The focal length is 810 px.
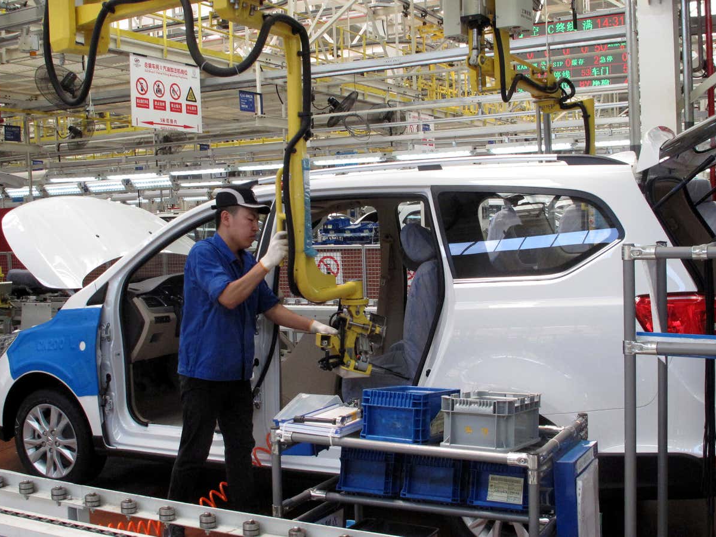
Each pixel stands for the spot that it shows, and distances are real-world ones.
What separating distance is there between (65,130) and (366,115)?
36.4 feet

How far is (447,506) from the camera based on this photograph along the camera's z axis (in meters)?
2.96

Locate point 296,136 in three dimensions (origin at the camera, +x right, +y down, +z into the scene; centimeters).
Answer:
(-28, -59, 364)

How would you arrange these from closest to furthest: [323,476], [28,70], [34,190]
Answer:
1. [323,476]
2. [28,70]
3. [34,190]

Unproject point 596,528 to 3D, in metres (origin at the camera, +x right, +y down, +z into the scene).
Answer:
(0.86, 0.94, 2.91)

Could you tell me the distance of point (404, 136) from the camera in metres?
13.7

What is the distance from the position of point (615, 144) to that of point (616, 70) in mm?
6122

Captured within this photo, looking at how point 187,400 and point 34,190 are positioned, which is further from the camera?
point 34,190

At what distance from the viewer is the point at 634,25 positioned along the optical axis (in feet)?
21.4

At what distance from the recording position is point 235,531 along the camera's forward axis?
8.72ft

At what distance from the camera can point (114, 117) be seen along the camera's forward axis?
18.2 meters

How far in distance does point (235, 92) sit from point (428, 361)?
38.8 ft

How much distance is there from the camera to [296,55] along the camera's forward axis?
3.70m

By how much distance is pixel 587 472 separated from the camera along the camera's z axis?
289 cm

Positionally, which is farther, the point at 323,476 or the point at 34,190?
the point at 34,190

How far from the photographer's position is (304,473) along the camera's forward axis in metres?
4.01

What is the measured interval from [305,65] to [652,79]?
4088mm

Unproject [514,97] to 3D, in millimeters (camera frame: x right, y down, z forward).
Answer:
(2418, -2638, 12448)

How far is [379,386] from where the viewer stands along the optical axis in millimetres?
4237

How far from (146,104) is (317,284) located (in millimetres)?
5883

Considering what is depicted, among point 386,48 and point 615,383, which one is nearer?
point 615,383

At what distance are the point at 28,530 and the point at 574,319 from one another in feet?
7.16

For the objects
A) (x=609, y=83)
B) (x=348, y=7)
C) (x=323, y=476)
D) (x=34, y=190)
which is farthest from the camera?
(x=34, y=190)
